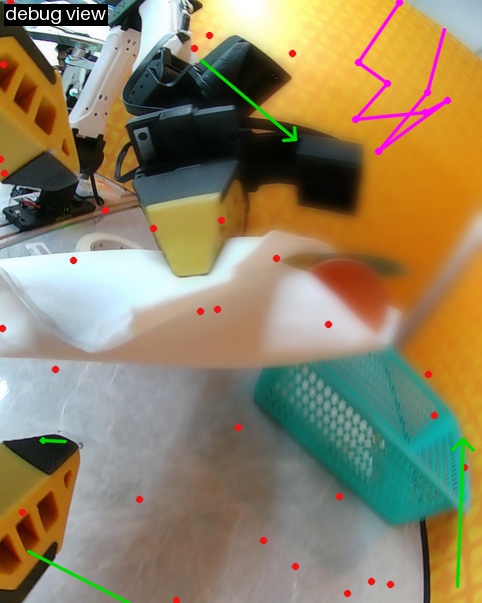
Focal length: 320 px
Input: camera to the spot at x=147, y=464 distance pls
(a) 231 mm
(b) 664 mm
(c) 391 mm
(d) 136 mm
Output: (a) 231 mm
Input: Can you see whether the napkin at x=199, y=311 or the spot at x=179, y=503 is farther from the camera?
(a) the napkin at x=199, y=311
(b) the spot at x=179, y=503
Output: (b) the spot at x=179, y=503
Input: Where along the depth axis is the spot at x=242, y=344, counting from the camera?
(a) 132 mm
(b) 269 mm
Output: (a) 132 mm
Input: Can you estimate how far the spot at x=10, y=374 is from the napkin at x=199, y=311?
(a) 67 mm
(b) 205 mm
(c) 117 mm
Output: (b) 205 mm
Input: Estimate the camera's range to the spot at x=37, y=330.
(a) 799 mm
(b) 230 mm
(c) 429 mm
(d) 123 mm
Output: (d) 123 mm
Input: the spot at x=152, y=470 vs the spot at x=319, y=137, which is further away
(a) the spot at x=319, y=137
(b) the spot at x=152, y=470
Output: (b) the spot at x=152, y=470
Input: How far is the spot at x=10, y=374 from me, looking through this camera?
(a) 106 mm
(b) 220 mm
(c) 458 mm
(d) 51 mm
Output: (b) 220 mm
